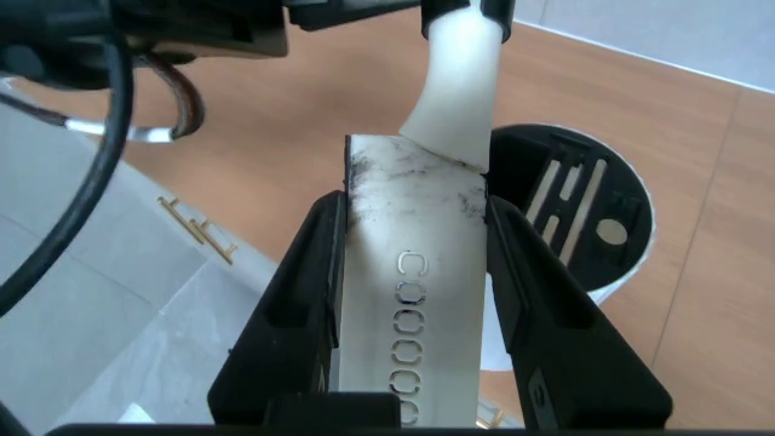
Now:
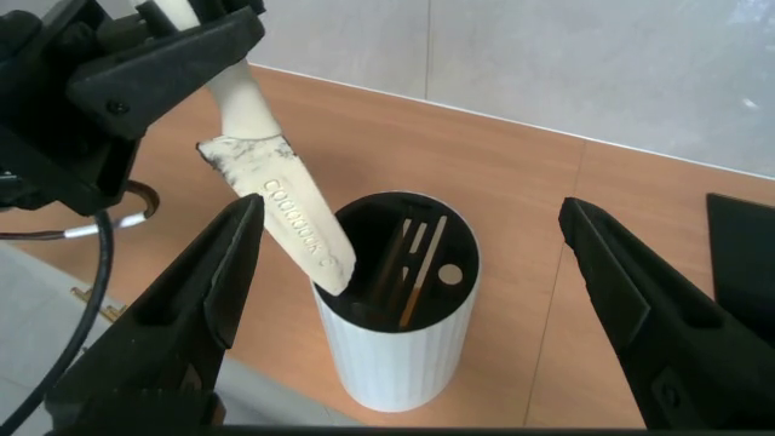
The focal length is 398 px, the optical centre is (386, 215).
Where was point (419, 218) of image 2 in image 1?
[572, 160]
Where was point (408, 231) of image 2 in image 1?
[558, 174]
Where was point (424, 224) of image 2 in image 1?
[576, 168]
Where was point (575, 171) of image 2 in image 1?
[725, 124]
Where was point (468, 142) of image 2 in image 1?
[587, 79]
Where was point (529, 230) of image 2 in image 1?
[659, 190]
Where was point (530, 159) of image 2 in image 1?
[666, 105]
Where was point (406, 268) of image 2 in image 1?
[555, 218]
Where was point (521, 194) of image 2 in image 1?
[651, 146]
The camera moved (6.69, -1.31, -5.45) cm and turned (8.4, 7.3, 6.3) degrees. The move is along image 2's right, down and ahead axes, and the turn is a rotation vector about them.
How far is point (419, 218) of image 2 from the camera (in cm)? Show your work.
Match in image 1: (572, 160)
Lens distortion: small
With the camera's turn undone = (572, 160) rotated by (-8.4, -7.3, -6.3) degrees = (508, 204)
Shift in x = 508 - 419 = 89 px
Pixels from centre = 508 - 386 = 122 px
Depth = (focal length * move right - pixels from centre * move ahead) / shift = (398 * 6.69 - 122 * (-5.45)) / 89 = (2662.62 - (-664.9)) / 89 = 3327.52 / 89 = 37.4 cm
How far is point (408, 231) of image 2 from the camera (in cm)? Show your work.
Match in image 1: (558, 174)
Lens distortion: small
With the camera's turn undone = (558, 174) rotated by (-8.4, -7.3, -6.3) degrees = (498, 218)
Shift in x = 498 - 408 = 90 px
Pixels from centre = 498 - 386 = 112 px
Depth = (focal length * move right - pixels from centre * move ahead) / shift = (398 * 6.69 - 112 * (-5.45)) / 90 = (2662.62 - (-610.4)) / 90 = 3273.02 / 90 = 36.4 cm
